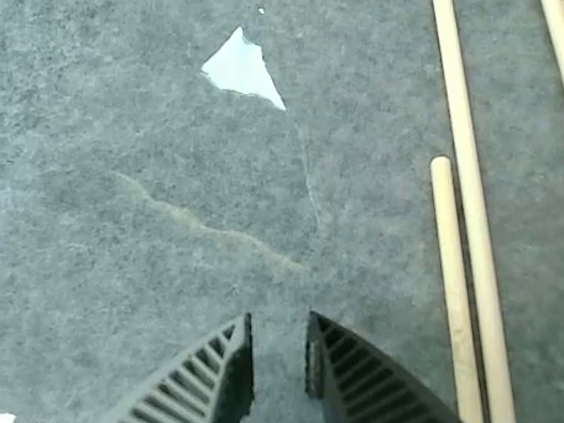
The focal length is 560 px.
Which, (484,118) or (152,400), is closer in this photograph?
(152,400)

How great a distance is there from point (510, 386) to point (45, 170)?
14.8 cm

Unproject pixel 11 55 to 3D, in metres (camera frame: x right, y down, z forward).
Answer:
(-0.088, -0.051, 0.189)

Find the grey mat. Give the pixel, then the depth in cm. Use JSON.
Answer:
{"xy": [90, 252], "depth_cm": 16.5}

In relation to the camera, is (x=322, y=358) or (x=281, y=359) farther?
(x=281, y=359)

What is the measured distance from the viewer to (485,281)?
151mm

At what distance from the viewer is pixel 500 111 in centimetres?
17.2

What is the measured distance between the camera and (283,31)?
0.608 ft

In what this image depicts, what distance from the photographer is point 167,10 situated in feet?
0.626

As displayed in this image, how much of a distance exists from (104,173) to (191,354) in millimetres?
82

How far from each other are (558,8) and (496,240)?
0.259 feet

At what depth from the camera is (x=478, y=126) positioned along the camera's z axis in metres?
0.170

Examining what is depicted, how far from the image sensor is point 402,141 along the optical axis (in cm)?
17.0

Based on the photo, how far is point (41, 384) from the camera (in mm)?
154

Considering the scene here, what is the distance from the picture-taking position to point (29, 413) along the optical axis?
152mm

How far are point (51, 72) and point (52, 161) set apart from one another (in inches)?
1.24

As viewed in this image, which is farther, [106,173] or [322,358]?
[106,173]

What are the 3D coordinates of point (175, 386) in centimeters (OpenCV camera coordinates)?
(-2.0, 3.2, 10.3)
